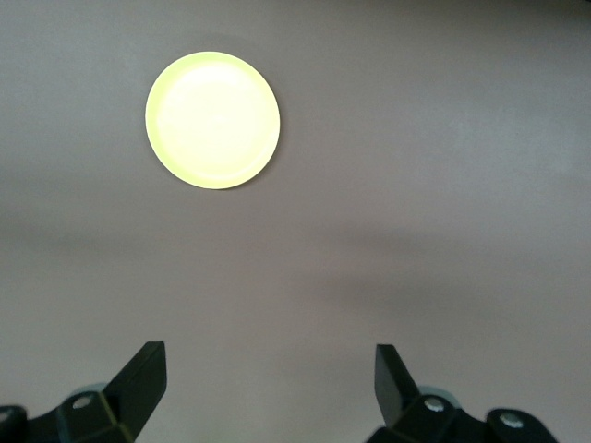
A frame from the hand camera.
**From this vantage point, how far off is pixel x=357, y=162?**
Around 21.2 inches

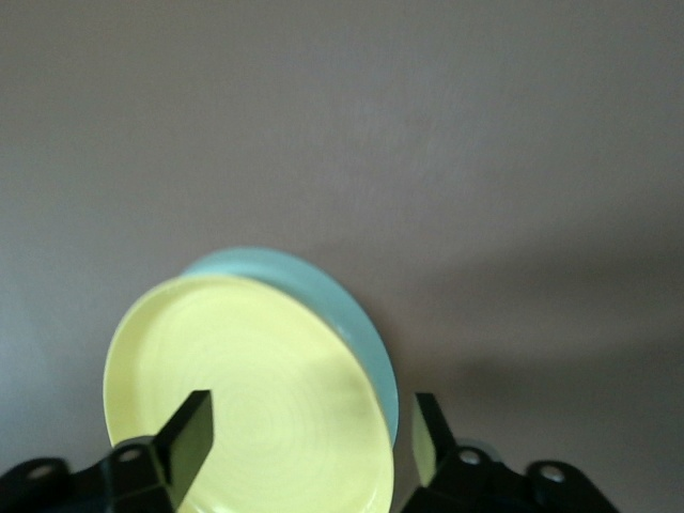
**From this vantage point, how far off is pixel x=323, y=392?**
Around 8.9 inches

